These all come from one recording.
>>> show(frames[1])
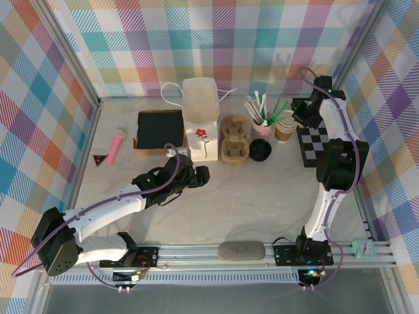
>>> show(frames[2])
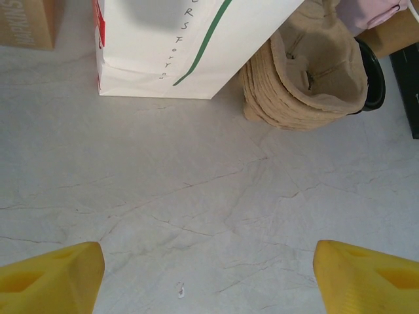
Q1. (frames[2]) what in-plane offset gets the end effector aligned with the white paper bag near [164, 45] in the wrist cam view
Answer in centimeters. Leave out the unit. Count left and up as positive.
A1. [+2.8, +6.5]

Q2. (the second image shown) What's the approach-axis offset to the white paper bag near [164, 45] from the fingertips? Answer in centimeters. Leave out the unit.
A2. 11.6

